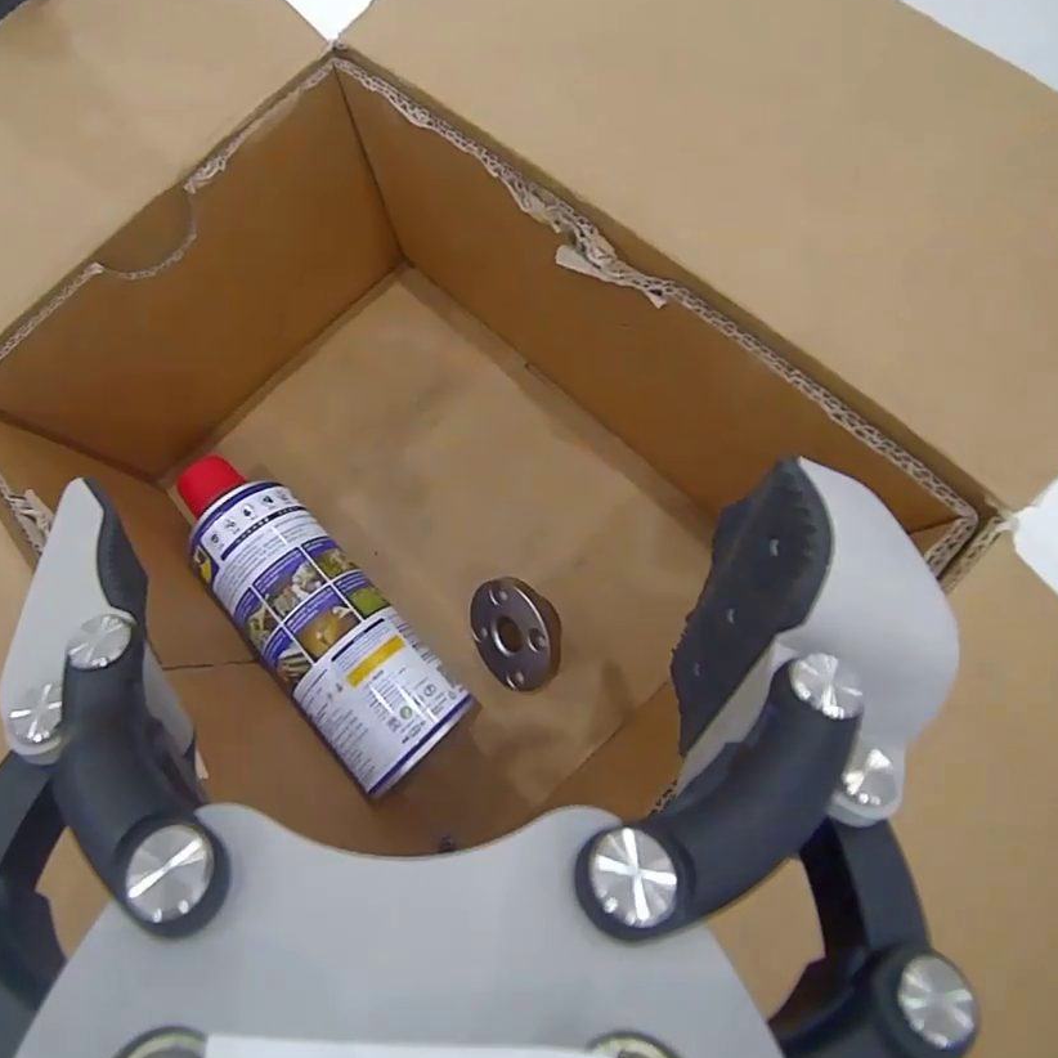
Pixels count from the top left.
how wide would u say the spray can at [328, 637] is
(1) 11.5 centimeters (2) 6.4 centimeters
(2)
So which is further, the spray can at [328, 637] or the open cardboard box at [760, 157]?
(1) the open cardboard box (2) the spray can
(2)
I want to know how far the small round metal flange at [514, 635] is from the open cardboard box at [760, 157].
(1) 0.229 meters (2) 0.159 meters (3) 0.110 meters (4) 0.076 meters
(1)
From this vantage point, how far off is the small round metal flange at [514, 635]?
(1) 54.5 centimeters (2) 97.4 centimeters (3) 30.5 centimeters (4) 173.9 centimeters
(3)
